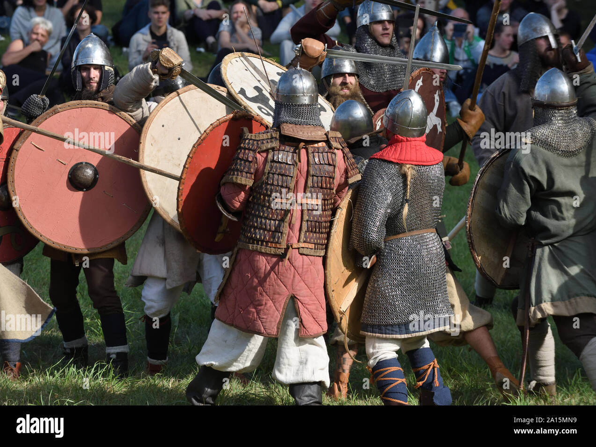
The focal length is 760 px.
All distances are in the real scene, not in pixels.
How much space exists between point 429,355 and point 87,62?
273cm

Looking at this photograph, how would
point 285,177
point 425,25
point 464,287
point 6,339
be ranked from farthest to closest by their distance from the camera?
1. point 425,25
2. point 464,287
3. point 6,339
4. point 285,177

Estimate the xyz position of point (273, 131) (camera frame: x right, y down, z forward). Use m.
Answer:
(-0.12, -0.45, 3.70)

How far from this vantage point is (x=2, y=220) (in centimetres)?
454

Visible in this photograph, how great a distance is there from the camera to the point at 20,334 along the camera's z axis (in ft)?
13.9

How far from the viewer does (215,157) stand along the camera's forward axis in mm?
3946

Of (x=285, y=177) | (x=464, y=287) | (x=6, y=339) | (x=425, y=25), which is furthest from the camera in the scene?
(x=425, y=25)

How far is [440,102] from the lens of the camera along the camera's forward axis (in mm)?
5049

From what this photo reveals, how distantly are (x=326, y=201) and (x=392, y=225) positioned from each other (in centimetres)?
38

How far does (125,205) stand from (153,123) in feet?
1.78

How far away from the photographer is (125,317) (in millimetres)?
6001

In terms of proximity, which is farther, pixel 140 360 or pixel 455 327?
pixel 140 360

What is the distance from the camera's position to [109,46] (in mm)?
12244

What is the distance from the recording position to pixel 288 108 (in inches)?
147

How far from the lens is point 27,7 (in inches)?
402

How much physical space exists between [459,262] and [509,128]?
2051 millimetres

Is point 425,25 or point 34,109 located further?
point 425,25

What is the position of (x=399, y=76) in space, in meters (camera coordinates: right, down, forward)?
(0.72, -1.05, 5.45)

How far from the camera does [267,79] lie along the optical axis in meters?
4.78

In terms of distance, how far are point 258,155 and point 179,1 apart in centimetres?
866

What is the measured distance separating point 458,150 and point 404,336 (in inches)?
303

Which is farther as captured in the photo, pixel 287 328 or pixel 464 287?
pixel 464 287

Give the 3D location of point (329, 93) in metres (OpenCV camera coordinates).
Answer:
(0.21, -0.88, 5.14)
